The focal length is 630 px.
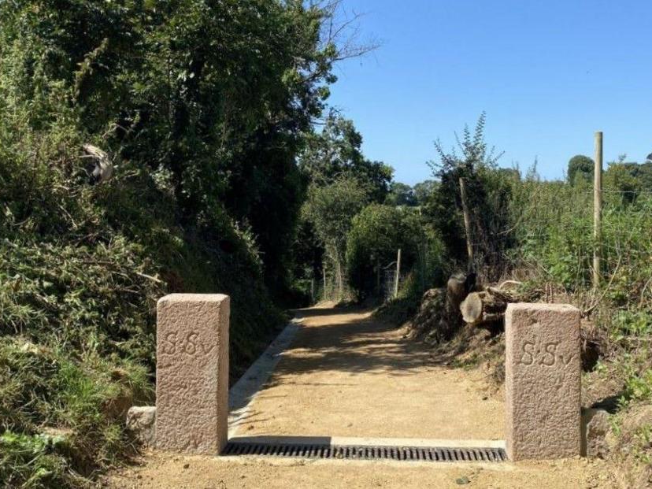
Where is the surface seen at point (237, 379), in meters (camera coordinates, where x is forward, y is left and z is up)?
(8.01, 1.13, -1.73)

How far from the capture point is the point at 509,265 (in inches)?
377

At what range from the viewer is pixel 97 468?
425 cm

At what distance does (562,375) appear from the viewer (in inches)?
172

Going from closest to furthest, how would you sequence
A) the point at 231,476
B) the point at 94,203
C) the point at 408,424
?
the point at 231,476, the point at 408,424, the point at 94,203

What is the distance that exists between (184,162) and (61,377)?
590cm

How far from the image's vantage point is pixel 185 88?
10.3 m

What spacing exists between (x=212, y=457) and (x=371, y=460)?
1.16 metres

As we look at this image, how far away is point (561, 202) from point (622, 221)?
7.00 feet

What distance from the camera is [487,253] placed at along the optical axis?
1025 centimetres

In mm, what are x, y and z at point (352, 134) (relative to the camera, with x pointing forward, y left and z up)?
(38628, -1638, 6807)

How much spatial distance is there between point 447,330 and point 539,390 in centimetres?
553

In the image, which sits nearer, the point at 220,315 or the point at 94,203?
the point at 220,315

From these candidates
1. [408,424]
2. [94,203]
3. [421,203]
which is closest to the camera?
[408,424]

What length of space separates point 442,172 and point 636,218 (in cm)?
539

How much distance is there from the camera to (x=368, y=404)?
6359 mm

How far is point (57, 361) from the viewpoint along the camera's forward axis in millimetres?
4797

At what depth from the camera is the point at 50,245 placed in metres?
6.18

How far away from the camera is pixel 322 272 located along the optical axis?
3320 cm

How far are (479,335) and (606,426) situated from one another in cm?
440

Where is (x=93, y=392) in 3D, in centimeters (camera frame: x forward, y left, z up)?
(466, 172, -109)

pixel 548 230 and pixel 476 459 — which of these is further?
pixel 548 230

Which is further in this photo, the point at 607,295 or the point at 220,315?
the point at 607,295
